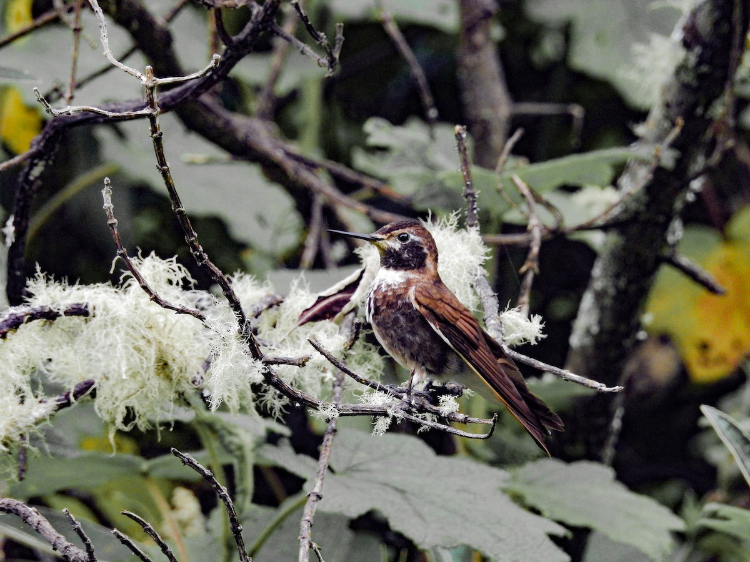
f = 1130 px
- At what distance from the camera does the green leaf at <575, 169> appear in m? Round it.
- about 0.56 m
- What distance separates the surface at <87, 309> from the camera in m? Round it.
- about 0.41 m
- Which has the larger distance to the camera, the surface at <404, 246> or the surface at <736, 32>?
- the surface at <736, 32>
